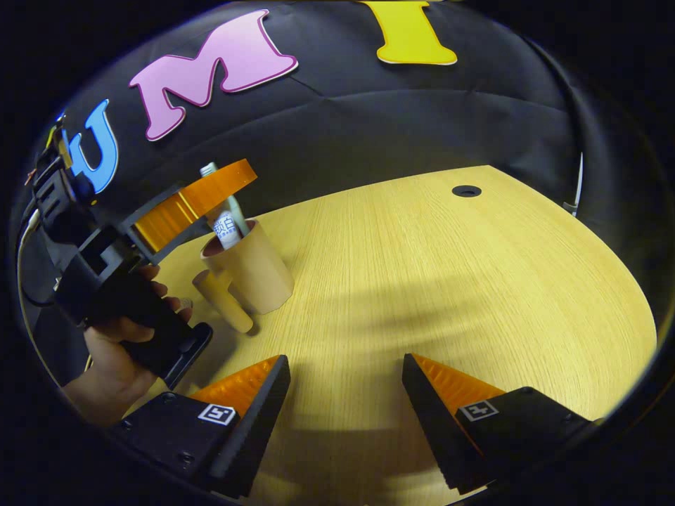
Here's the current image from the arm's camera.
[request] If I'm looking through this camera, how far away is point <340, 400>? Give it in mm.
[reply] ~134 millimeters.
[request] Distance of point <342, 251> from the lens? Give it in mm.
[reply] ~306 millimeters.
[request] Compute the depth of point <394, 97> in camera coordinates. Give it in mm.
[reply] ~321 millimeters.
